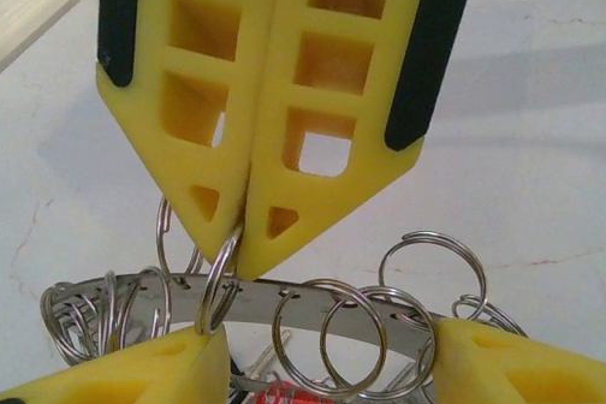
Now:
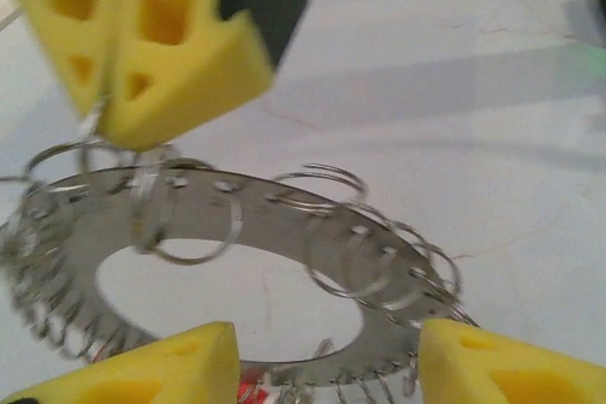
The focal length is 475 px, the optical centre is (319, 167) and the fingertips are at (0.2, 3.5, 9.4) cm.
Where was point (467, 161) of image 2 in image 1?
[544, 163]
